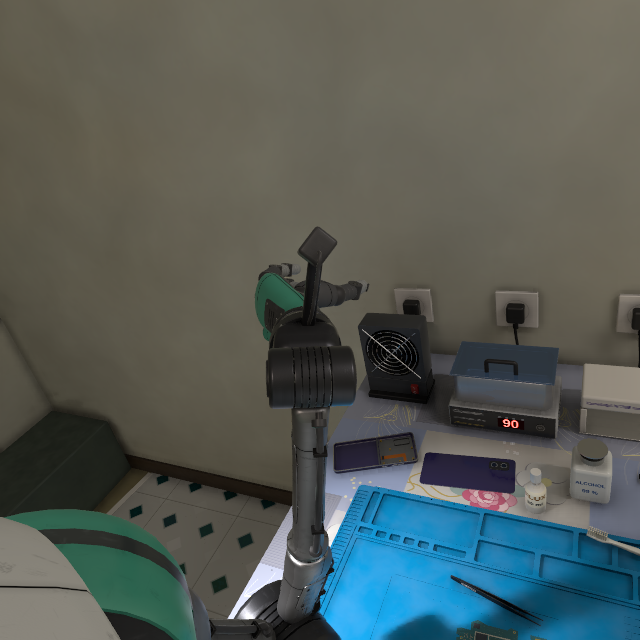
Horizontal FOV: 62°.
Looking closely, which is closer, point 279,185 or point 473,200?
point 473,200

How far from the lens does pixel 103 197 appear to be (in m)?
1.438

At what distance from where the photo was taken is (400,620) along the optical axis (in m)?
0.732

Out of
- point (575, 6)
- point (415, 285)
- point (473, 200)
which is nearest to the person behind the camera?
point (575, 6)

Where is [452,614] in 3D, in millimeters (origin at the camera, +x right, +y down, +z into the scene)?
(180, 401, 725)

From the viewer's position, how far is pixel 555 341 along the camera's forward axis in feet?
3.658

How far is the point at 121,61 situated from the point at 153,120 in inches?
5.34

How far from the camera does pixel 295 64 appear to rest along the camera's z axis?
103.1 cm

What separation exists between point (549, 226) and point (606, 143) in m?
0.168

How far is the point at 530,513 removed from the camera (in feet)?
2.748

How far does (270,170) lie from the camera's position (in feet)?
3.869

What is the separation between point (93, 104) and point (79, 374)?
1.063m

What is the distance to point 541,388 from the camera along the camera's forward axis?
0.918 metres

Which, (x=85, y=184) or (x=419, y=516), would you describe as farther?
(x=85, y=184)

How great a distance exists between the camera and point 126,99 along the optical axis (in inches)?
48.71

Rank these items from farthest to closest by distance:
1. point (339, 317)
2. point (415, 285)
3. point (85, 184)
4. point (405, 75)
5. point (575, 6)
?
point (85, 184)
point (339, 317)
point (415, 285)
point (405, 75)
point (575, 6)

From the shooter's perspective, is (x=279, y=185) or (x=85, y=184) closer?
(x=279, y=185)

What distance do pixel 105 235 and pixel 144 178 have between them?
0.268 metres

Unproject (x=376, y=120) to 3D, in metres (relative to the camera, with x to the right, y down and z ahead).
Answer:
(0.109, -0.383, 1.024)

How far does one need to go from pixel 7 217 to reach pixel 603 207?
1643 mm

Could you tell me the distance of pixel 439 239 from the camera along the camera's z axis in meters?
1.101

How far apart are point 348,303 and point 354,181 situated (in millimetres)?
305

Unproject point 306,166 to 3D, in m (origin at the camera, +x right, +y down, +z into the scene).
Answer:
(-0.029, -0.328, 1.137)
